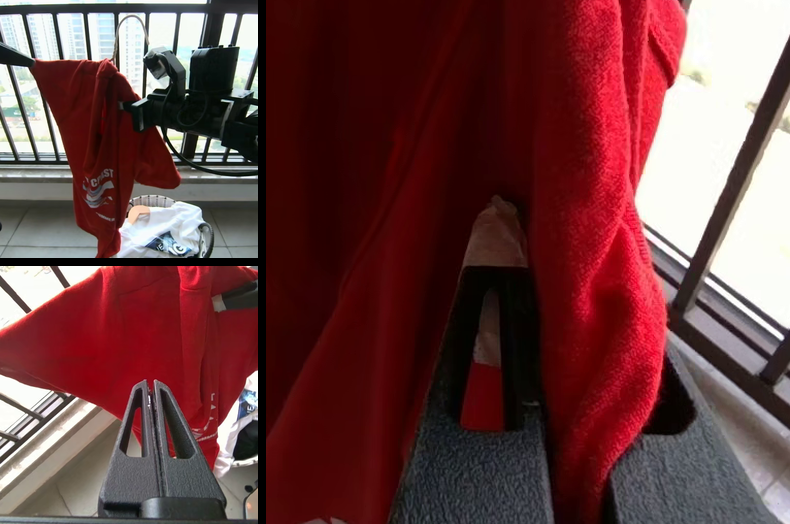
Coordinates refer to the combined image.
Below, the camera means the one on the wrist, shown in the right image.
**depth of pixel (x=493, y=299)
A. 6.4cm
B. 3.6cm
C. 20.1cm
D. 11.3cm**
D

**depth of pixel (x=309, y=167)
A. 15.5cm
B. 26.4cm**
A

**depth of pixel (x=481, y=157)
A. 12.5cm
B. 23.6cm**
A

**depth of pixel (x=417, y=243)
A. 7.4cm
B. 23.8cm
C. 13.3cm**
C

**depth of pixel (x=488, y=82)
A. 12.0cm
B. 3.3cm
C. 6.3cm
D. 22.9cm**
A

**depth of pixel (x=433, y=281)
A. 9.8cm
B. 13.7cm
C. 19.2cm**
B

